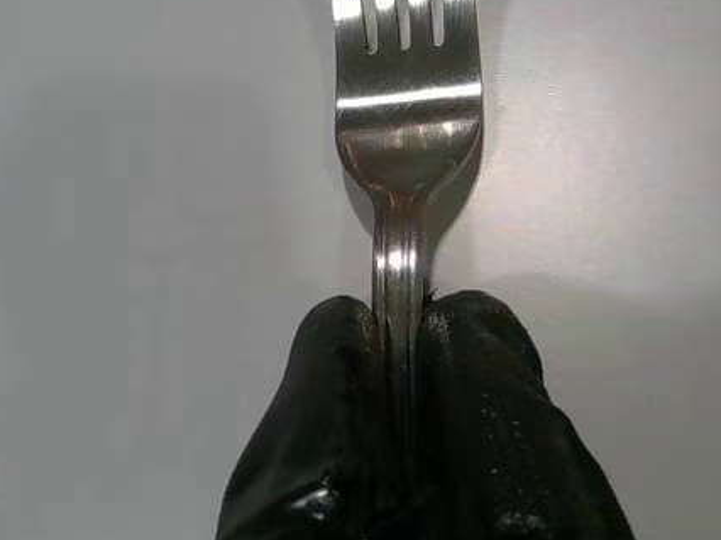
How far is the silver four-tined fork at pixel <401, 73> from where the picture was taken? Around 0.105 m.
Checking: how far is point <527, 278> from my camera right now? Around 0.109 m.
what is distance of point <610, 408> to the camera Around 0.101 m.
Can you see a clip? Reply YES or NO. NO.
